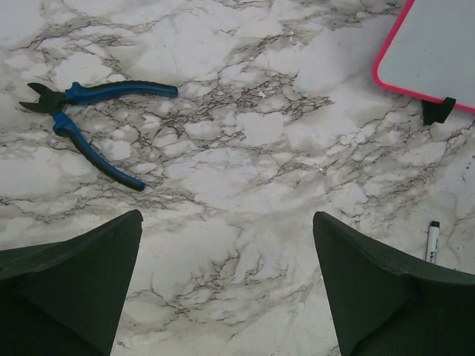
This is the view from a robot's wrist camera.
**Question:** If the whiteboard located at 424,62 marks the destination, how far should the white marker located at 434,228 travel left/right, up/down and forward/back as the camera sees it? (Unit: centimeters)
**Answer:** left 3.1 centimeters, up 19.3 centimeters, back 3.0 centimeters

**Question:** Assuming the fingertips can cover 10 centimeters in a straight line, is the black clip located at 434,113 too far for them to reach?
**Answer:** yes

